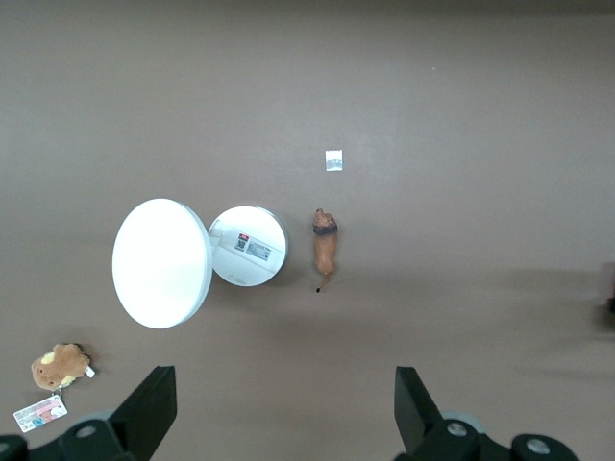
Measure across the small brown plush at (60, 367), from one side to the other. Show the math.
Actual span ≈ 5.9 cm
Edges: (49, 352), (71, 382)
Span in the image = √((71 - 49)² + (382 - 352)²) = 37 px
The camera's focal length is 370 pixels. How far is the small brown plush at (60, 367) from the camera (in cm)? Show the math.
Depth = focal length · actual span / span in the image = 370 · 5.9 / 37 = 59.0 cm
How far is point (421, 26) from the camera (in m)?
0.523
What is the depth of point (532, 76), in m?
0.521
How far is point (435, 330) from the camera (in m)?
0.569
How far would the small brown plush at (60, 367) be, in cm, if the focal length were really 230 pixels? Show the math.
Depth = focal length · actual span / span in the image = 230 · 5.9 / 37 = 36.7 cm
